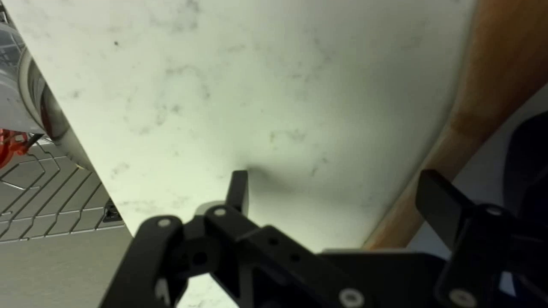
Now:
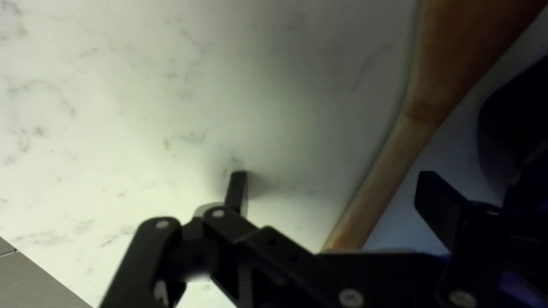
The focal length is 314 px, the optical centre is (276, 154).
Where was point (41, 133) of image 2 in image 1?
[176, 111]
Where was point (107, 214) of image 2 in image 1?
[202, 194]
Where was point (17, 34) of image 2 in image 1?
[189, 27]
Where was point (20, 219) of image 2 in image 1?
[132, 185]
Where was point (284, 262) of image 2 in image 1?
on the gripper
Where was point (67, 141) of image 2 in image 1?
[194, 121]
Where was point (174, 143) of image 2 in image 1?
[278, 137]
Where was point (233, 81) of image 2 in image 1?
[345, 88]
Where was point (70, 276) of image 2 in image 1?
hidden
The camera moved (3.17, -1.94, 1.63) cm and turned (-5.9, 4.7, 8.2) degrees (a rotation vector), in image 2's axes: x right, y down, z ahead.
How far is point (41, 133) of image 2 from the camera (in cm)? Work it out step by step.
In image 1: (176, 111)
Lens distortion: small
Without the rotation = (176, 111) rotated by (5.9, -4.7, -8.2) degrees = (137, 93)
Shift in x = 137 - 41 = 96 px
Pixels from centre = 137 - 276 = -139 px
Depth = (focal length × move right - pixels from centre × move ahead) / shift = (314 × 3.17 - (-139) × 1.63) / 96 = (995.38 - (-226.57)) / 96 = 1221.95 / 96 = 12.7 cm
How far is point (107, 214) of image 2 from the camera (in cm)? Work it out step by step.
In image 1: (202, 194)
Lens distortion: small
Without the rotation = (202, 194) rotated by (5.9, -4.7, -8.2) degrees = (179, 174)
Shift in x = 179 - 107 = 72 px
Pixels from centre = 179 - 276 = -97 px
Depth = (focal length × move right - pixels from centre × move ahead) / shift = (314 × 3.17 - (-97) × 1.63) / 72 = (995.38 - (-158.11)) / 72 = 1153.49 / 72 = 16.0 cm
